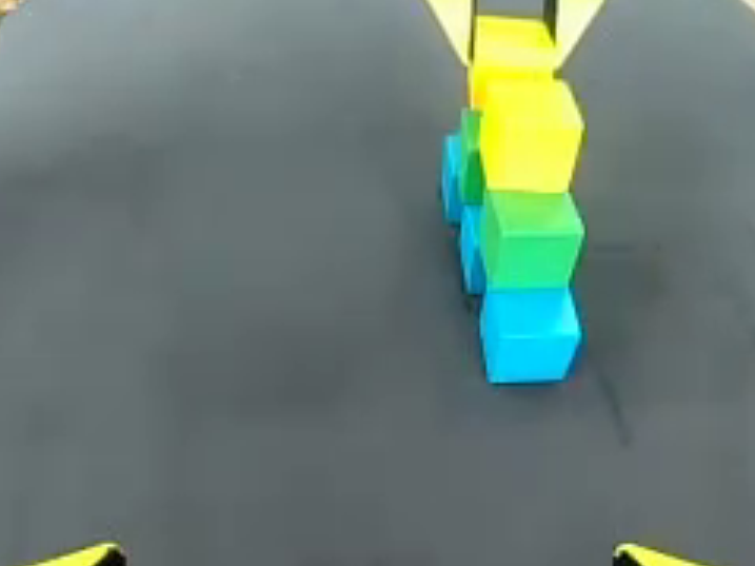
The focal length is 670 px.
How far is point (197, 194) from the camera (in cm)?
32.2
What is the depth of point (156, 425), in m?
0.240
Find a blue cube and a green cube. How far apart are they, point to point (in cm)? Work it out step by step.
Blue cube: at (532, 330), depth: about 23.5 cm
Green cube: at (532, 235), depth: about 22.3 cm
Offset across the image: about 3.2 cm
Depth offset = 23.5 - 22.3 = 1.2 cm
Distance = sqrt(offset across the image^2 + depth offset^2) = sqrt(3.2^2 + 1.2^2) = 3.4 cm
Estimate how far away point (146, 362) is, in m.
0.258
